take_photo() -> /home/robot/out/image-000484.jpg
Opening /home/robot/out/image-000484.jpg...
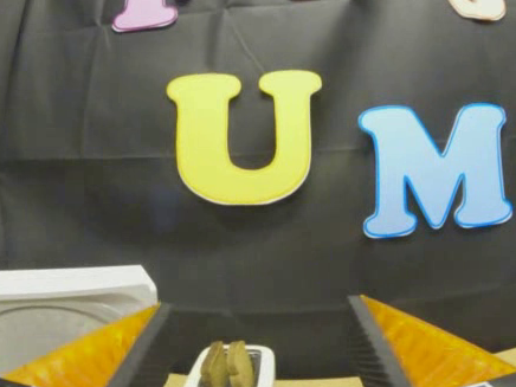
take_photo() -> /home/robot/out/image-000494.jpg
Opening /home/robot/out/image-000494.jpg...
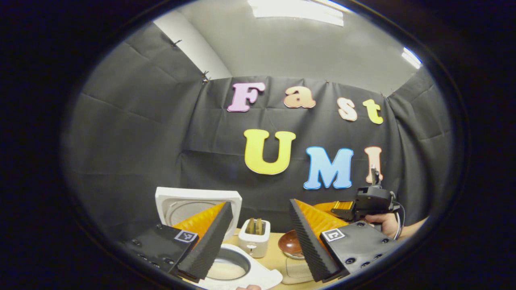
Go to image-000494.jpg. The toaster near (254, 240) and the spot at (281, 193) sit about 43 cm from each other.
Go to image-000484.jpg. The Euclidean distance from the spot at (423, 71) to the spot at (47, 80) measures 99 cm.
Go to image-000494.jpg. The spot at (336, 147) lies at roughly 81 cm from the camera.
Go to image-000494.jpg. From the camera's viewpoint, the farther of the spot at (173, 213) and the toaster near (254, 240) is the toaster near (254, 240).
